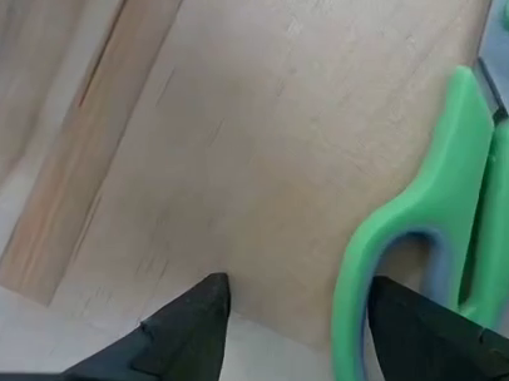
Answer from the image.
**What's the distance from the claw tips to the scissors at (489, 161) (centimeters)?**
6.0 cm

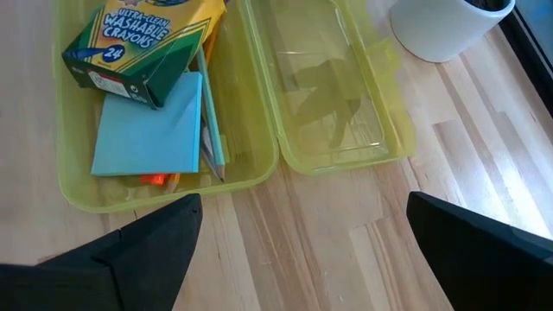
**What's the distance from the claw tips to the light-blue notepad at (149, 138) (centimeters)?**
14.0 cm

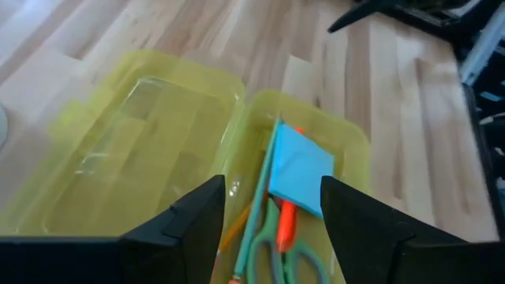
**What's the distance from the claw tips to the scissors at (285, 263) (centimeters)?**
15.0 cm

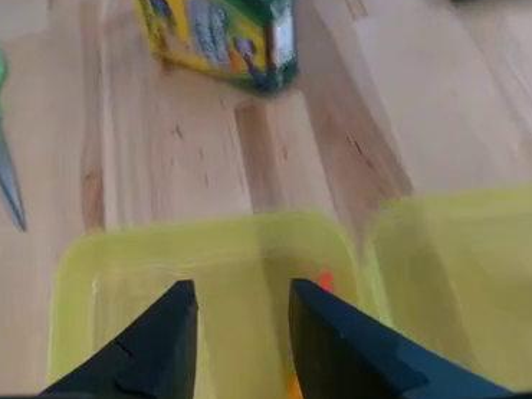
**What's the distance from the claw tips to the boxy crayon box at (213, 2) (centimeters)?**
19.9 cm

